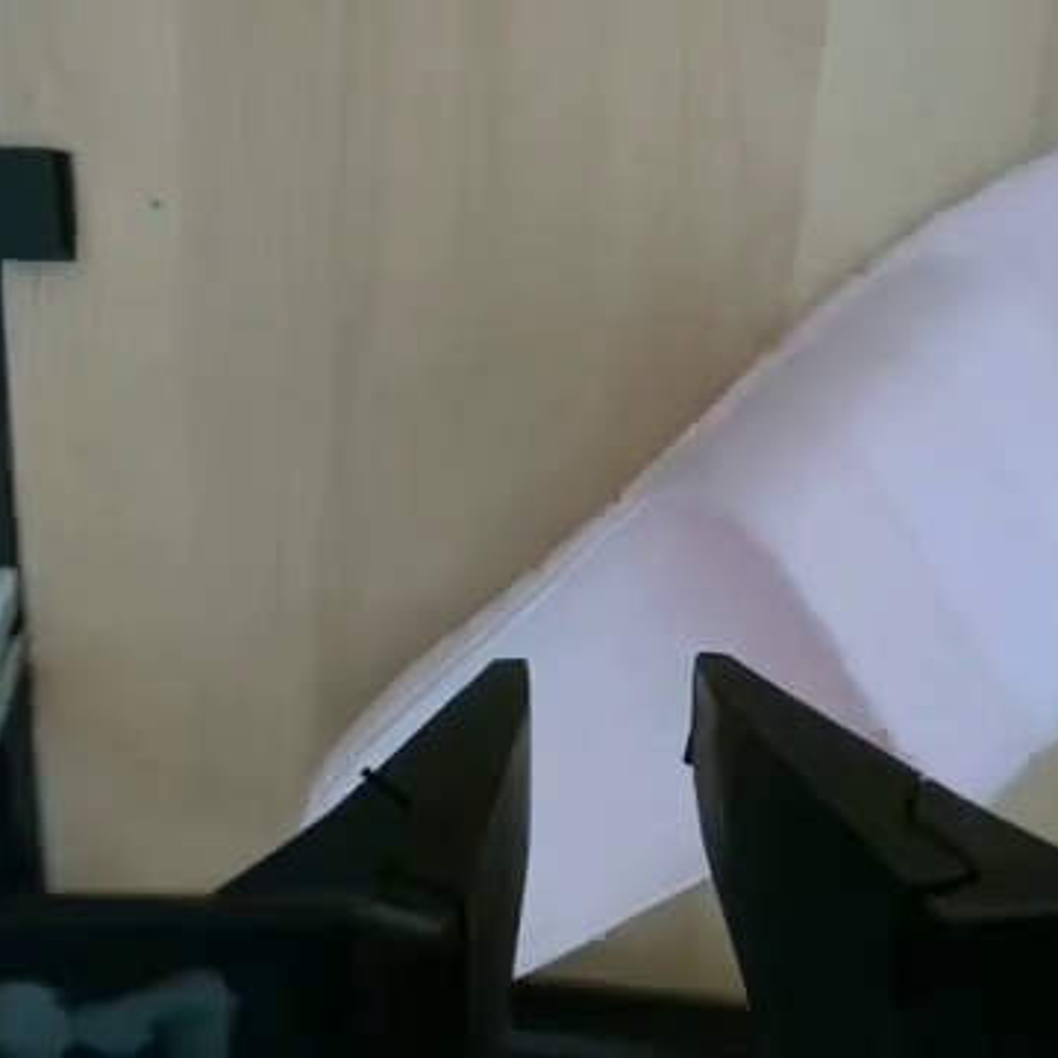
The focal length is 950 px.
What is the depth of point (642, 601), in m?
0.199
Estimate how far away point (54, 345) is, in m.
0.238
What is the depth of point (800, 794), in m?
0.073
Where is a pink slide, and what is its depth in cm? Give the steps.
Pixel: (927, 527)
Edges: (715, 406), (1029, 760)
Span in pixels = sqrt((1029 - 715)^2 + (760 - 406)^2) = 473 px
Actual span ≈ 8.9 cm
Distance = focal length * actual span / span in pixels = 950 * 8.9 / 473 = 17.9 cm
